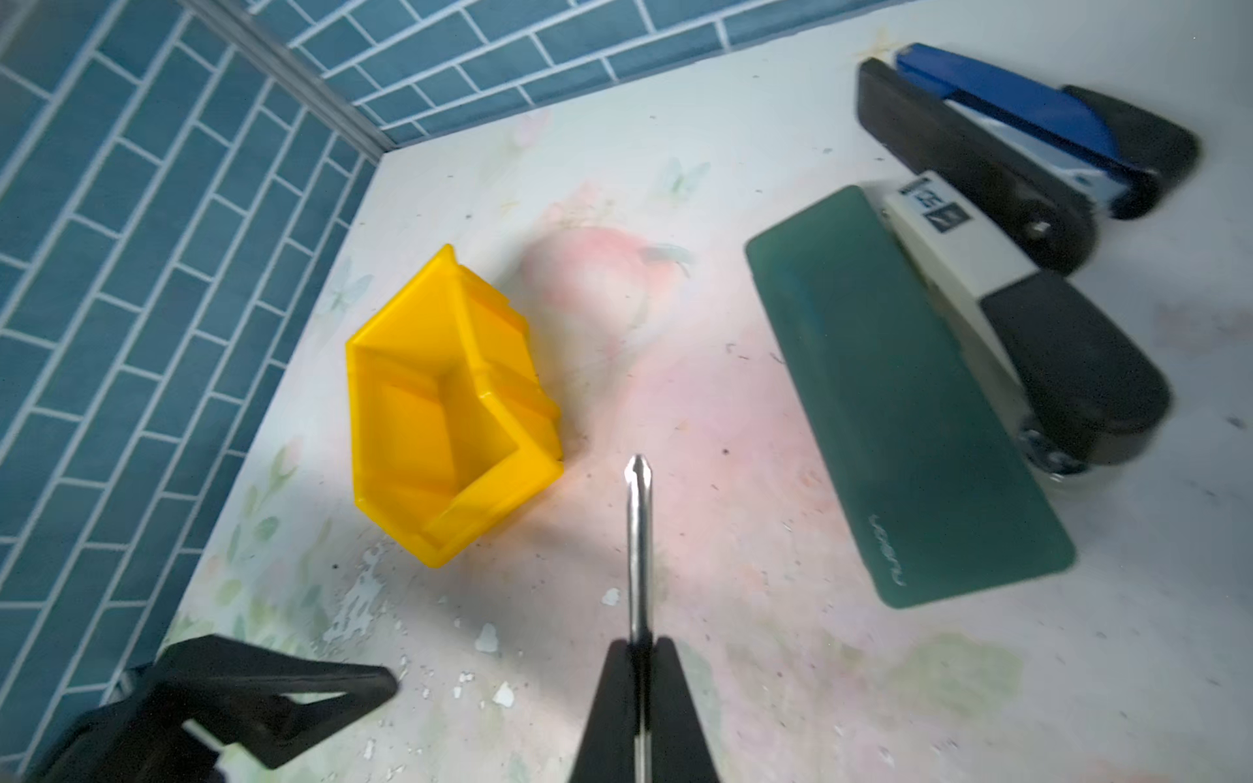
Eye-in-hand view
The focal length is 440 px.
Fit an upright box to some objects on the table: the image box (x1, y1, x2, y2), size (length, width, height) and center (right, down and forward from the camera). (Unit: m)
- stapler: [883, 171, 1171, 477], [0.142, 0.033, 0.058], [0.161, -0.033, 0.192] m

